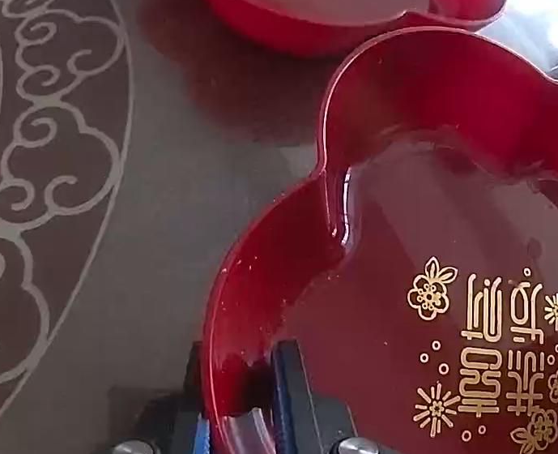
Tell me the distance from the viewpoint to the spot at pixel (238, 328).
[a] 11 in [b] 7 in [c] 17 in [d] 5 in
[d]
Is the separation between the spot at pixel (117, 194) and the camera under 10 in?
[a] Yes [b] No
[a]
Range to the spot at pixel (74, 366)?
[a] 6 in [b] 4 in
[a]
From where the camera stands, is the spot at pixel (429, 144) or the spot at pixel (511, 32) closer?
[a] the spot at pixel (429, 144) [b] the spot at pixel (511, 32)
[a]
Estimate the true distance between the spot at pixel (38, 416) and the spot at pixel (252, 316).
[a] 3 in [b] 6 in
[a]
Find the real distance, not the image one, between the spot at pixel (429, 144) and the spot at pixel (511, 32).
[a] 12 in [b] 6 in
[b]
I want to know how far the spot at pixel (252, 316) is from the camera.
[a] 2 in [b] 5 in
[b]
